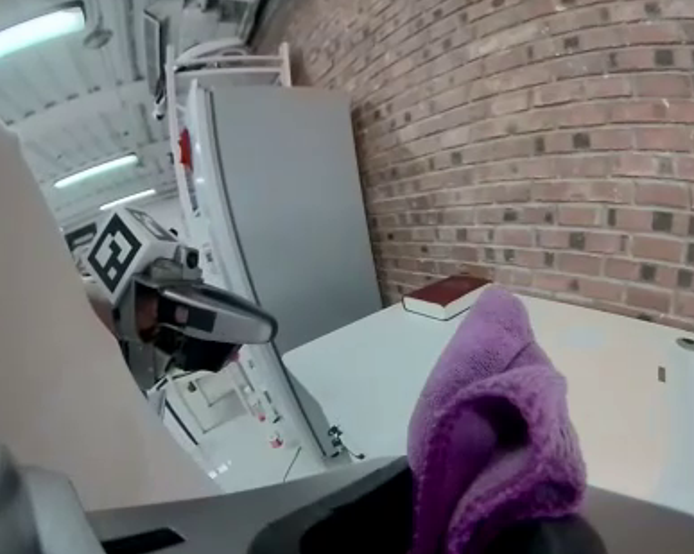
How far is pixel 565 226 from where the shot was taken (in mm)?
531

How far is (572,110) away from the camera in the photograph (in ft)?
1.468

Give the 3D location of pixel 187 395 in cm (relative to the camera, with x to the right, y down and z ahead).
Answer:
(-125.2, 83.3, 191.3)

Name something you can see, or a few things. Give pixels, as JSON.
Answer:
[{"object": "cloth", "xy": [494, 425]}]

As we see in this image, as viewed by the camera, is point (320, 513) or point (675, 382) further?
point (675, 382)

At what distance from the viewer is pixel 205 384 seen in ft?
6.502

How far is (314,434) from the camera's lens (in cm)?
113.1

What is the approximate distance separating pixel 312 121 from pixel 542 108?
78.6cm

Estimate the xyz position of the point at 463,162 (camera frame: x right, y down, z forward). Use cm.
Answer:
(33.7, -36.5, 76.0)

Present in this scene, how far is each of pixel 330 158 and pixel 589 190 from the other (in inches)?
35.01

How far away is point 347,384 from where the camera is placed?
0.502 metres

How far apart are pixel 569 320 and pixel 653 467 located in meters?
0.414

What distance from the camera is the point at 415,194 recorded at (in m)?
0.978

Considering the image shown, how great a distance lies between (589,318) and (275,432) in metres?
1.553

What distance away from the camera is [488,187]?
706 mm

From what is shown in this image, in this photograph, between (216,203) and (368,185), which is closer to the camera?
(216,203)

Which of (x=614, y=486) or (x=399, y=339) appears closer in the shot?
(x=614, y=486)

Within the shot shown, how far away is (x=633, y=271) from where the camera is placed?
1.299 feet
